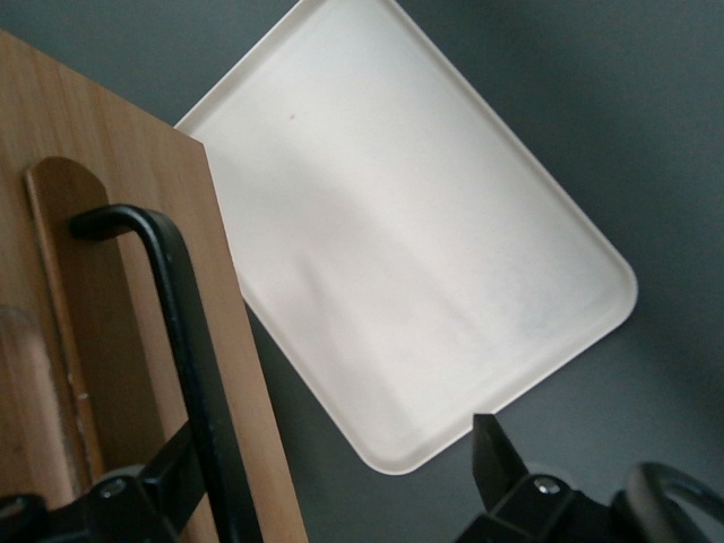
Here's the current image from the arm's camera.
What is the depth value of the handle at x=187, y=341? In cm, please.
Its depth is about 12.7 centimetres.

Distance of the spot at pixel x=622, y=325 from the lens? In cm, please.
It's 34.5 centimetres away.

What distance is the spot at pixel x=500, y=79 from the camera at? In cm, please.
It's 35.6 centimetres away.

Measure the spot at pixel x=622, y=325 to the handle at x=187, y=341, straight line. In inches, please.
It comes to 13.3 inches.

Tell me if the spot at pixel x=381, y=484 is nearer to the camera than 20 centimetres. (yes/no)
No

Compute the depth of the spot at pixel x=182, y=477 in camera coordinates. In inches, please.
Roughly 4.6 inches from the viewpoint.

